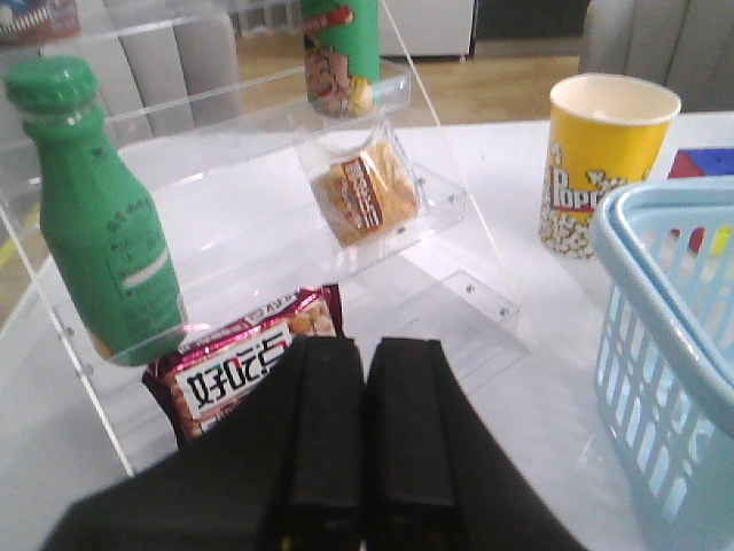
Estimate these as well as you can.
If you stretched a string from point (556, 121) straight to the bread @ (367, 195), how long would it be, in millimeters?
It comes to 227 mm.

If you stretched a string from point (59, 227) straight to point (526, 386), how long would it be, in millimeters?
It comes to 384 mm.

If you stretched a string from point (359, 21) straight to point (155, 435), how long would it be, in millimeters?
It comes to 375 mm.

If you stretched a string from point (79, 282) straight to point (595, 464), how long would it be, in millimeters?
It comes to 389 mm.

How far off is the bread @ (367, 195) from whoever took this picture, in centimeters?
45.5 cm, roughly.

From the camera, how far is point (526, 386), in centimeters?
49.7 cm.

